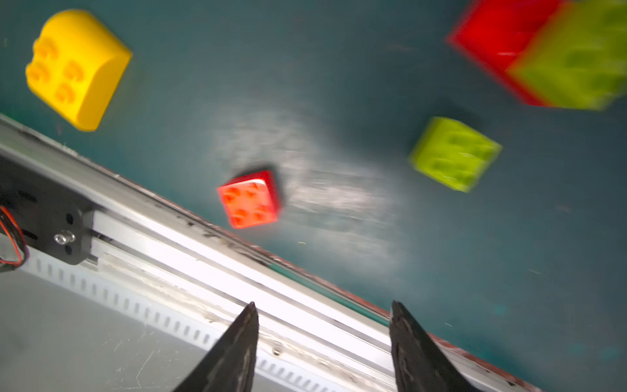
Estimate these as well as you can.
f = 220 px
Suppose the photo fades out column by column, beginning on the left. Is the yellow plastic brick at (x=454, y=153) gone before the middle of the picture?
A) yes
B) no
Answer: B)
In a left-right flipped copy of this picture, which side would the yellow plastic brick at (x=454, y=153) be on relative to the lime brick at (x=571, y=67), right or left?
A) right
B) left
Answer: A)
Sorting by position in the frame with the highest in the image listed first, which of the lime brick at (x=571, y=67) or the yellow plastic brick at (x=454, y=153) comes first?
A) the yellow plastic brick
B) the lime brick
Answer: B)
